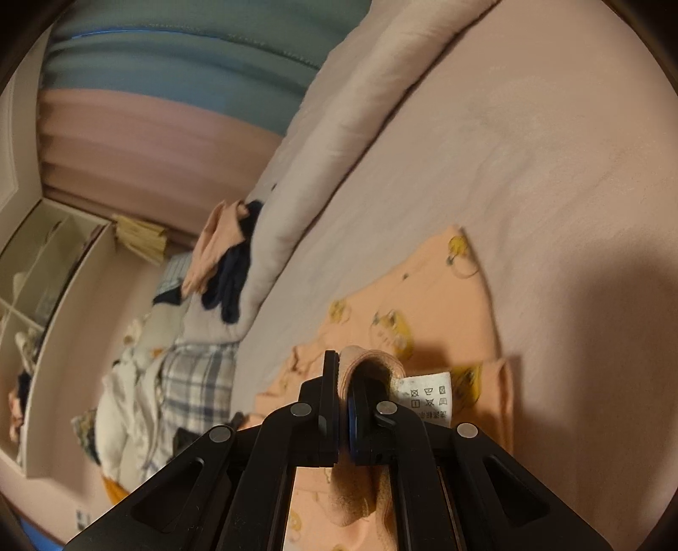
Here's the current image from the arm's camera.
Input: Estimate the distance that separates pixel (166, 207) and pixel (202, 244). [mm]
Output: approx 1023 mm
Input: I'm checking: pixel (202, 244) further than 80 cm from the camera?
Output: nope
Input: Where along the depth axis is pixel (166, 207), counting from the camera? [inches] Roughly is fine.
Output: About 51 in.
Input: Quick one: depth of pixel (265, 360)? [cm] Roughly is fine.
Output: That's 48 cm.
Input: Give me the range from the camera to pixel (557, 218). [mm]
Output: I'd say 87 mm.
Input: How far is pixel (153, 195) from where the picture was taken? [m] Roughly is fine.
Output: Approximately 1.22 m.
